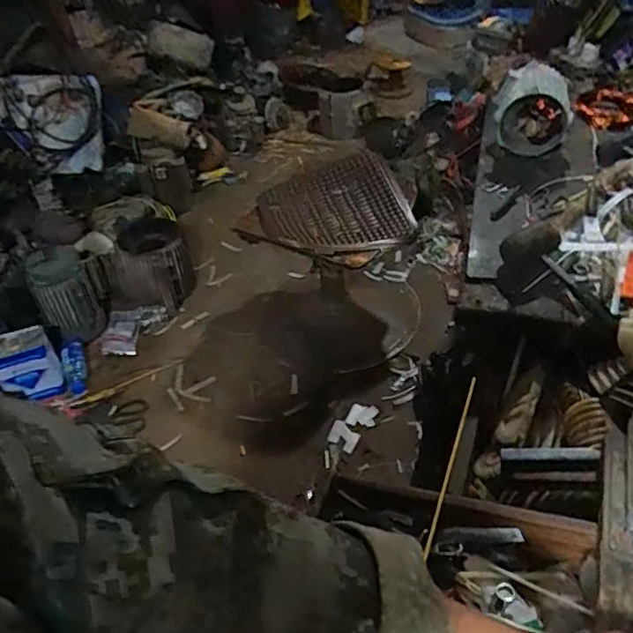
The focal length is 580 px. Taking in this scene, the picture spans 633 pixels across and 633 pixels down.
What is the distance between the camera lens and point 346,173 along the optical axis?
6.288 ft

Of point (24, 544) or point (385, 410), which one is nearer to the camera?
point (24, 544)

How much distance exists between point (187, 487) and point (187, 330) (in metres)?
1.902

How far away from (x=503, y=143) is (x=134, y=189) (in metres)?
1.856

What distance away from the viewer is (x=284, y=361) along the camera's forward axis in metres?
2.021

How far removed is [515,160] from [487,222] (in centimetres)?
31.4

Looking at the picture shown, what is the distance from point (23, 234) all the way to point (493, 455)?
1898 millimetres

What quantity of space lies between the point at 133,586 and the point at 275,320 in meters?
1.880

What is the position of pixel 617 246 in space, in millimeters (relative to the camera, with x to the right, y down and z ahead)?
(591, -137, 1140)

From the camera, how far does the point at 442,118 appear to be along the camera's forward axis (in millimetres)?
2603

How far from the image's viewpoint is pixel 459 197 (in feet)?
8.304

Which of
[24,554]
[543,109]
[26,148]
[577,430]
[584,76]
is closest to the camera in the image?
[24,554]

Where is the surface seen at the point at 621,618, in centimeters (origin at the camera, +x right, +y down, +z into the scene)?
(26.8, 26.5, 51.0)

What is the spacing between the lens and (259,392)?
184.9 cm

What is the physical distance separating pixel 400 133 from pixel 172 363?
4.617ft

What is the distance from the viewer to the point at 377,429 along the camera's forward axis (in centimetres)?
169.1

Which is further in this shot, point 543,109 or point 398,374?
point 398,374

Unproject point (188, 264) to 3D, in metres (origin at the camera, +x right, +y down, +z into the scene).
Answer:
(-0.467, -0.188, 2.115)

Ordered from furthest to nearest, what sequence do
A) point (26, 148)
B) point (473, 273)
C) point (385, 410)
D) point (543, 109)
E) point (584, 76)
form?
point (26, 148)
point (584, 76)
point (385, 410)
point (543, 109)
point (473, 273)

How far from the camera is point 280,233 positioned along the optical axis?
1.687 m

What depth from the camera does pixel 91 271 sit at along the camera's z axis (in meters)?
2.057

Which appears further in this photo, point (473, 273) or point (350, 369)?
point (350, 369)

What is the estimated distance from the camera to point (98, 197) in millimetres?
2706
